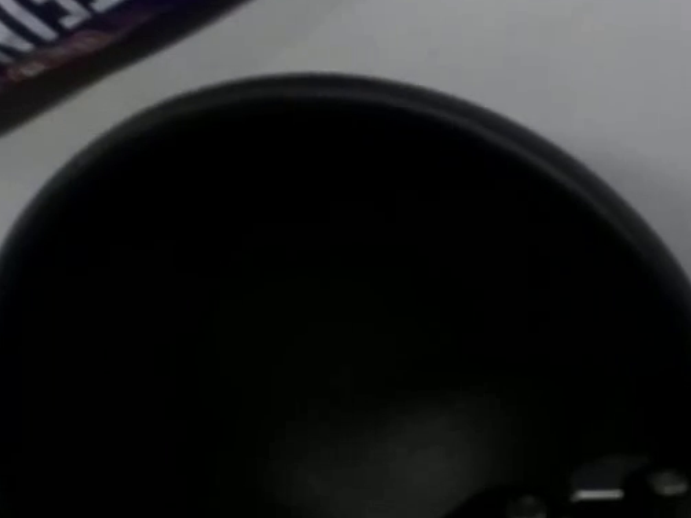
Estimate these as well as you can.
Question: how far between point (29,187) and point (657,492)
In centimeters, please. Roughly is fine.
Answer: 16 centimeters

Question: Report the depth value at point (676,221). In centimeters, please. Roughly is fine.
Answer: 19 centimeters

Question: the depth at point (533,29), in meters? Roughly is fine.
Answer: 0.19 meters

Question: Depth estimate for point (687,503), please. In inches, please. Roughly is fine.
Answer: 5 inches

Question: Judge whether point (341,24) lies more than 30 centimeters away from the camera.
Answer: No

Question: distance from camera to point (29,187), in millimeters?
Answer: 237 millimeters

